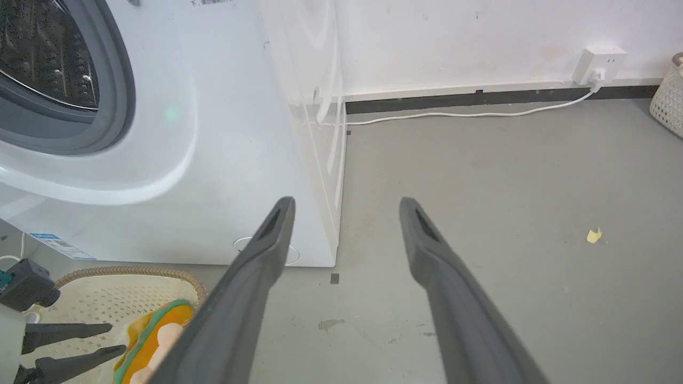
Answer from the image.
Q1. Depth estimate for the black skirting at (x=480, y=97), please.
A) 13.5 centimeters
B) 42.3 centimeters
C) 74.7 centimeters
D) 23.9 centimeters
A1. C

Q2. The socket at (x=600, y=64) and the white wall at (x=453, y=37): distance?
A) 79.0 centimeters
B) 39.6 centimeters
A2. B

Q3. Estimate the distance from the camera to the white wall at (x=453, y=37).
A) 40.4 centimeters
B) 25.2 centimeters
C) 64.5 centimeters
D) 15.8 centimeters
A3. C

Q4. Looking from the camera, how much further away is the socket at (x=600, y=64) than the surface at (x=336, y=150)?
A) 12.3 centimeters
B) 17.4 centimeters
C) 24.5 centimeters
D) 8.8 centimeters
A4. D

Q5. Which is further into the scene, the surface at (x=349, y=321) or the surface at (x=550, y=199)?
A) the surface at (x=349, y=321)
B) the surface at (x=550, y=199)
A5. B

